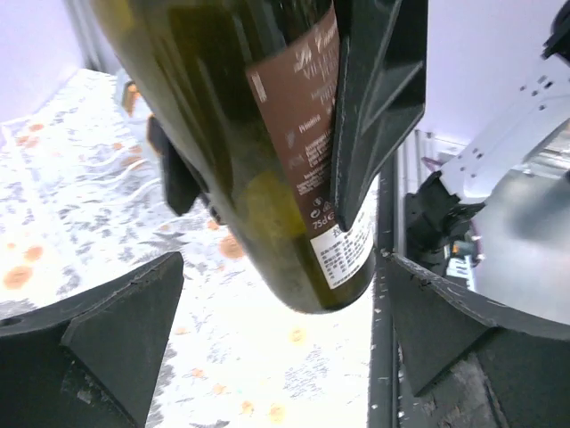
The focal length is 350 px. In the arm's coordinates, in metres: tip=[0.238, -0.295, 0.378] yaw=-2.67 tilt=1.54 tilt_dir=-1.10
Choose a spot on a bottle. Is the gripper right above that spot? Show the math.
Bottle: pixel (236, 76)
Where the gripper would land: (251, 413)
Offset right in the picture ≈ -0.021 m
Offset up in the picture ≈ 0.016 m
Picture right, in the arm's axes = (cos(yaw), sin(yaw)) = (cos(-2.67), sin(-2.67)) = (-0.891, -0.454)
Picture up, in the arm's axes = (-sin(yaw), cos(yaw)) = (0.454, -0.891)
Move = offset right × picture right + offset up × picture up = -0.021 × (-0.891, -0.454) + 0.016 × (0.454, -0.891) = (0.026, -0.005) m
New position = tip + move = (0.238, -0.295) + (0.026, -0.005) = (0.264, -0.300) m
Length of the move = √(0.026² + (-0.005)²) = 0.026 m
Lined up (within 0.02 m)? 0.026 ≥ 0.02, so no
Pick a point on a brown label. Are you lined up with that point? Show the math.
Brown label: pixel (294, 84)
Where the gripper would land: (251, 413)
Offset right in the picture ≈ -0.003 m
Offset up in the picture ≈ 0.020 m
Picture right, in the arm's axes = (cos(yaw), sin(yaw)) = (cos(-2.67), sin(-2.67)) = (-0.891, -0.454)
Picture up, in the arm's axes = (-sin(yaw), cos(yaw)) = (0.454, -0.891)
Move = offset right × picture right + offset up × picture up = -0.003 × (-0.891, -0.454) + 0.020 × (0.454, -0.891) = (0.012, -0.016) m
New position = tip + move = (0.238, -0.295) + (0.012, -0.016) = (0.250, -0.311) m
Length of the move = √(0.012² + (-0.016)²) = 0.02000 m
Lined up (within 0.02 m)? 0.02000 ≥ 0.02, so no
